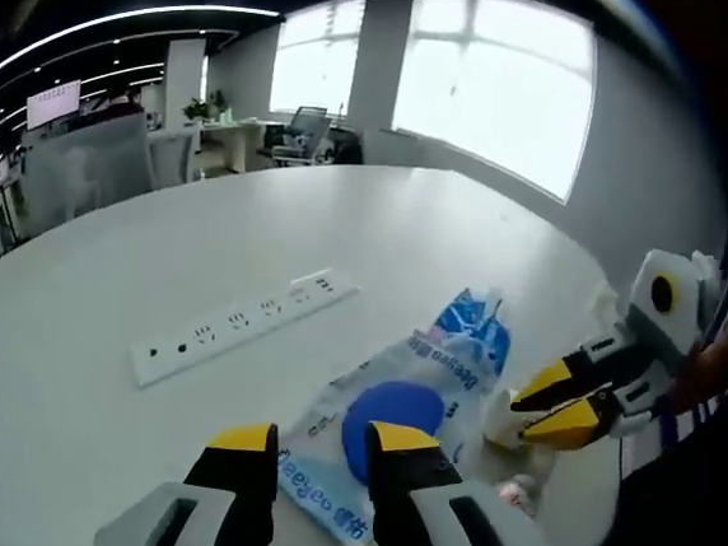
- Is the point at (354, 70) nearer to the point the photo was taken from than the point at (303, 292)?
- no
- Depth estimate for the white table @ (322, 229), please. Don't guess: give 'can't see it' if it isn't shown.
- 0.471 m
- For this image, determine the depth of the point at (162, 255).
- 0.343 m
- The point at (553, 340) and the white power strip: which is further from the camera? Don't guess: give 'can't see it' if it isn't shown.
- the point at (553, 340)
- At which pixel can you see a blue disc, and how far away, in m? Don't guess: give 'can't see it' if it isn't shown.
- (392, 414), 0.213 m
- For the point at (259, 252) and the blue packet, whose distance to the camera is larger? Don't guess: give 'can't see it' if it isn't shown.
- the point at (259, 252)
